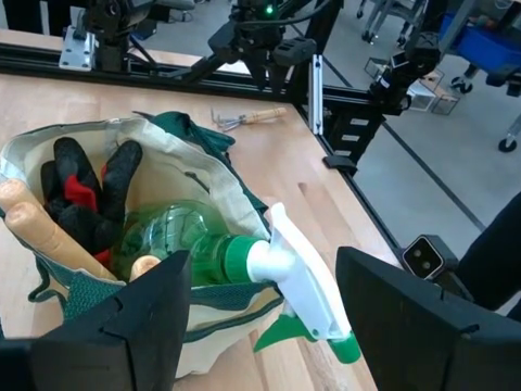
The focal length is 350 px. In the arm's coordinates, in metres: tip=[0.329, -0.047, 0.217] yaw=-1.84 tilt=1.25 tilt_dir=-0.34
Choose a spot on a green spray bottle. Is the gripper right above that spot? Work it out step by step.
Green spray bottle: at (203, 244)
Where the gripper would land: below the picture
Gap right in the picture ≈ -0.007 m
Gap up in the picture ≈ 0.090 m
Picture right, in the arm's axes = (cos(yaw), sin(yaw)) = (cos(-1.84), sin(-1.84)) = (-0.266, -0.964)
Picture up, in the arm's axes = (-sin(yaw), cos(yaw)) = (0.964, -0.266)
Move = gap right × picture right + gap up × picture up = -0.007 × (-0.266, -0.964) + 0.090 × (0.964, -0.266) = (0.089, -0.017) m
Goal = tip + move = (0.329, -0.047) + (0.089, -0.017) = (0.418, -0.064) m
Distance to move = √(0.089² + (-0.017)²) = 0.091 m
Lined up (within 0.02 m)? 0.091 ≥ 0.02, so no
